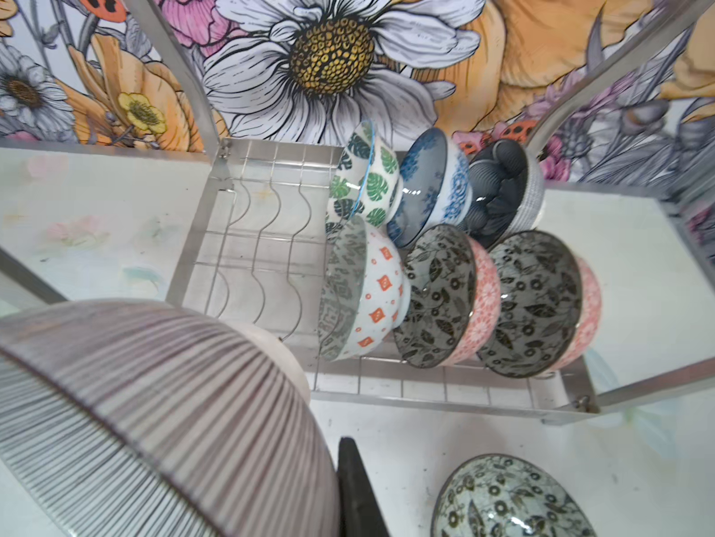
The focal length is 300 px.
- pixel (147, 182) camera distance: 406 mm
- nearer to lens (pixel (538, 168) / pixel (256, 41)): pixel (538, 168)
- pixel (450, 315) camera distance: 302 mm
